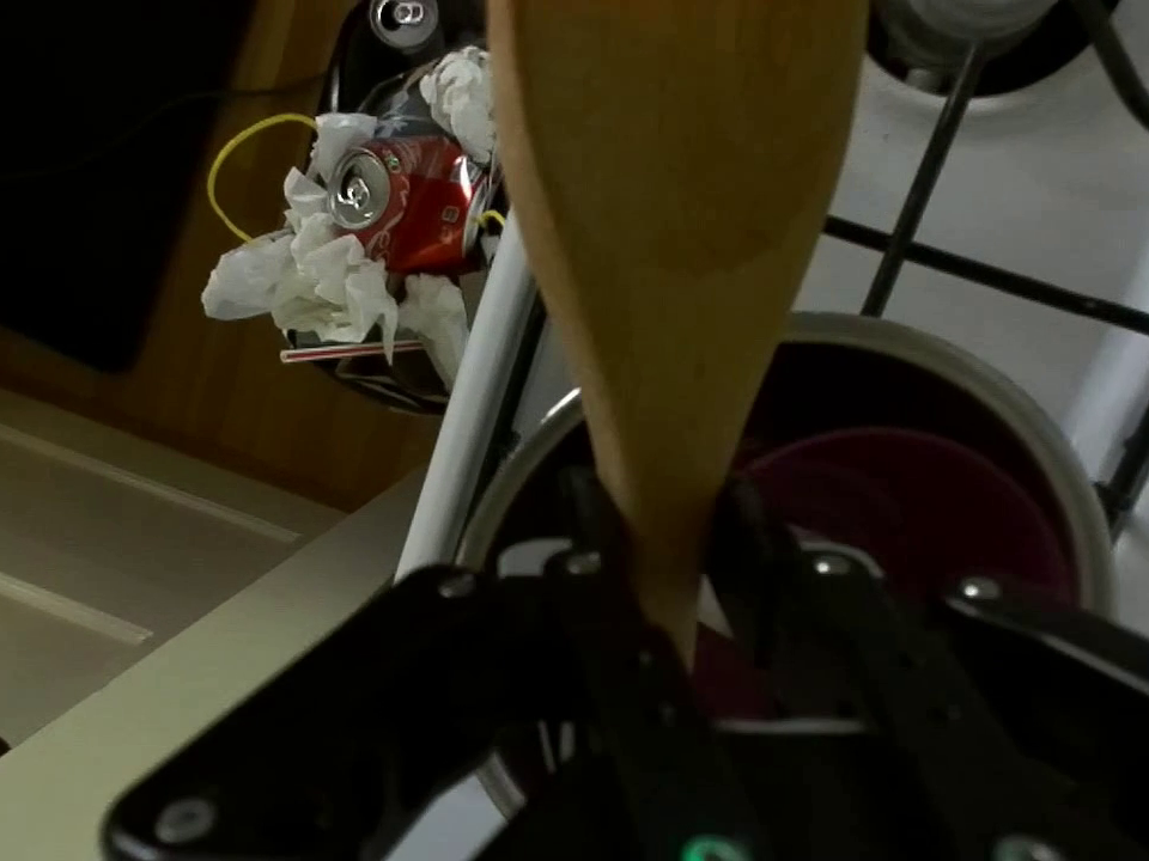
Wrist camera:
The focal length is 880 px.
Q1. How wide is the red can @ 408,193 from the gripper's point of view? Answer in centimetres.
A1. 10.8 cm

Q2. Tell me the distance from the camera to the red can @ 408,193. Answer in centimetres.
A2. 60.3 cm

